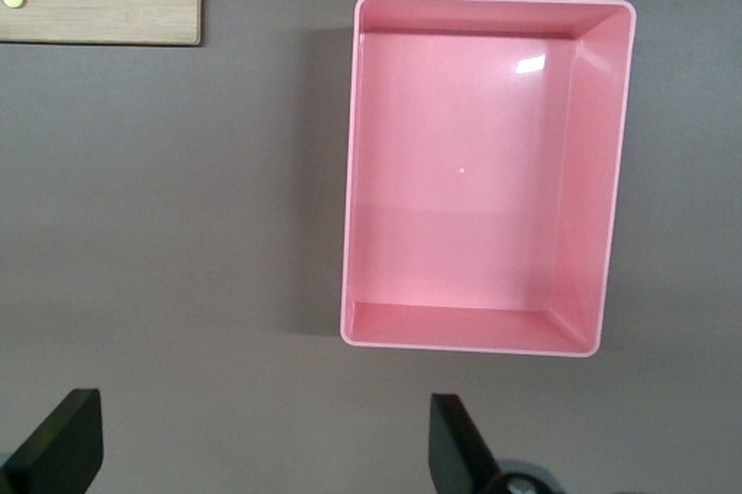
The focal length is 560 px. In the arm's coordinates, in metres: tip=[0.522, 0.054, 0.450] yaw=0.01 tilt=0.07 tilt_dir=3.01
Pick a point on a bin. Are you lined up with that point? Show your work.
Bin: pixel (490, 2)
Where the gripper would land: (323, 211)
Offset right in the image ~ 0.154 m
Offset up in the image ~ 0.196 m
Image right, in the arm's axes = (cos(yaw), sin(yaw)) = (cos(0.01), sin(0.01)) = (1.000, 0.010)
Image up, in the arm's axes = (-sin(yaw), cos(yaw)) = (-0.010, 1.000)
Move = offset right * image right + offset up * image up = 0.154 * (1.000, 0.010) + 0.196 * (-0.010, 1.000) = (0.152, 0.198) m
Target = tip + move = (0.522, 0.054) + (0.152, 0.198) = (0.674, 0.252) m
Distance to move = sqrt(0.152**2 + 0.198**2) = 0.250 m
Lined up (within 0.02 m)? 0.250 >= 0.02, so no
